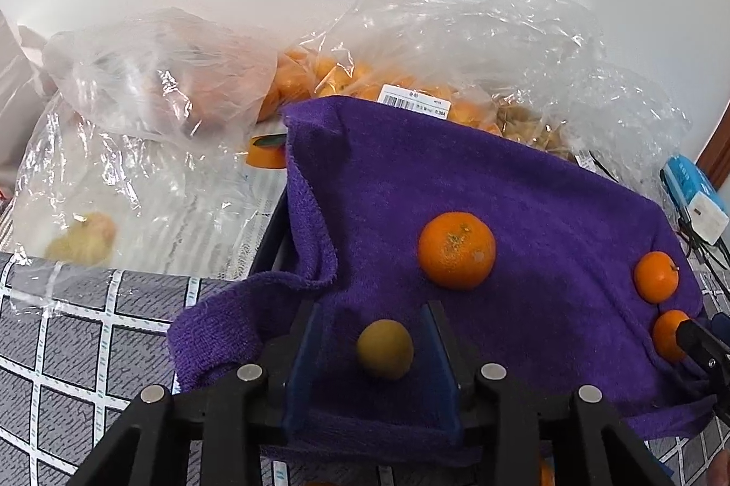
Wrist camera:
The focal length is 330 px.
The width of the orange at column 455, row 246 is 4.0 centimeters.
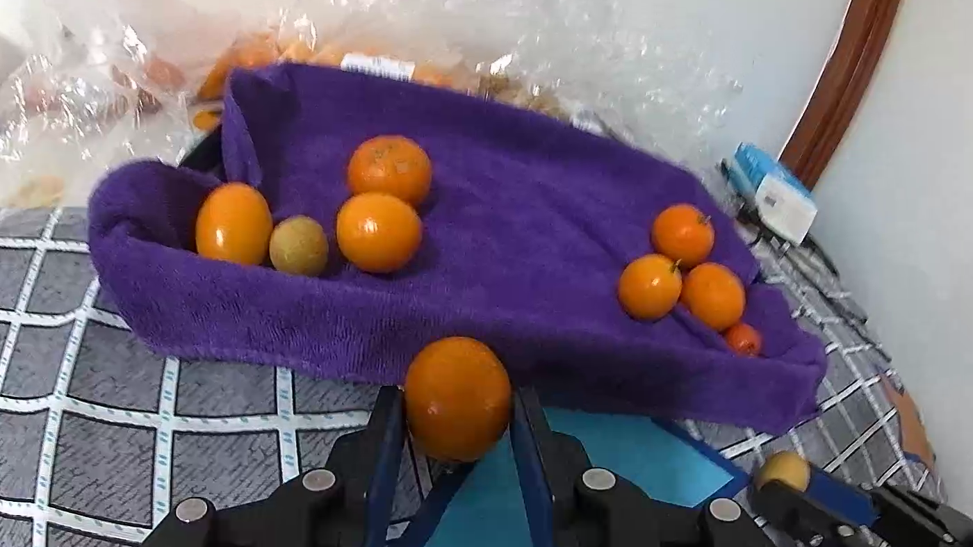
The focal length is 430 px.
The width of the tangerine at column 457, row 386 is 2.9 centimeters.
